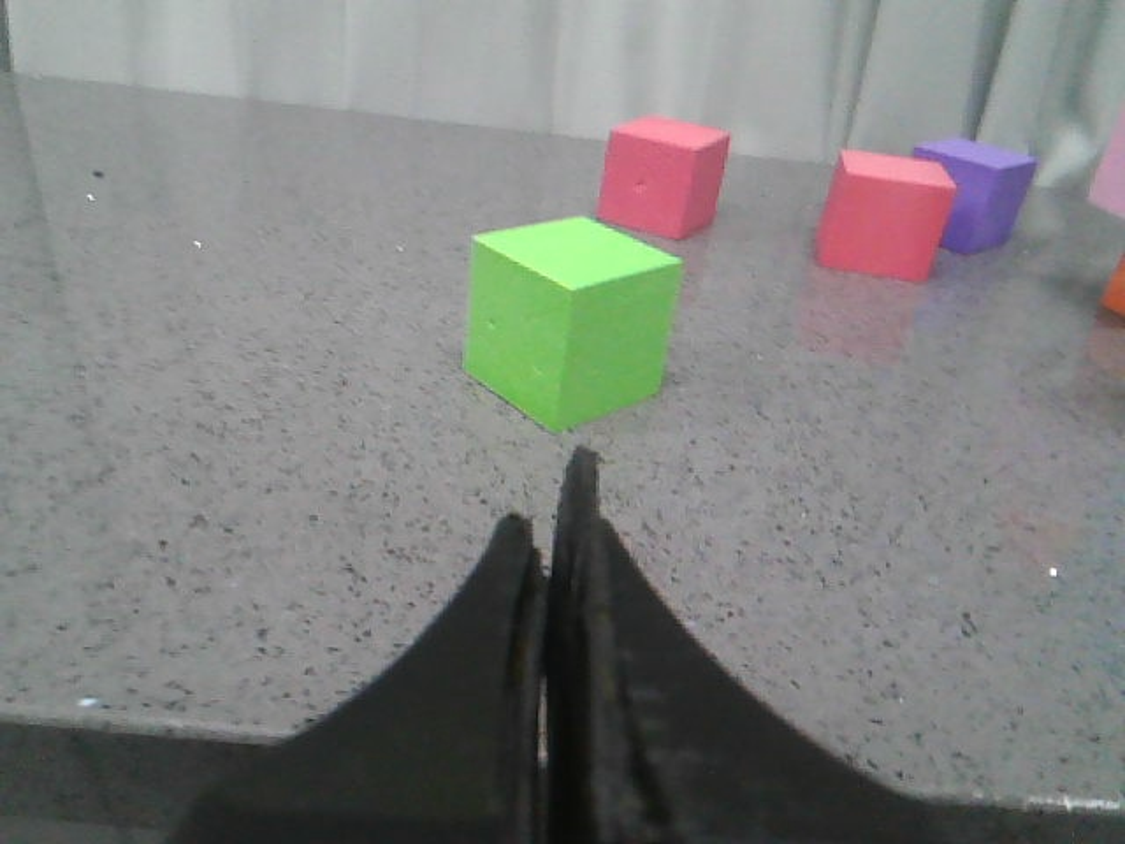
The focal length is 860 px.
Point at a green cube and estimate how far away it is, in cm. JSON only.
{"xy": [572, 299], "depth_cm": 30.4}
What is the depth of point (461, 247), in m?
0.498
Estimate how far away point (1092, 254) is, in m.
0.610
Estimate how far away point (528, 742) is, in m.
0.087
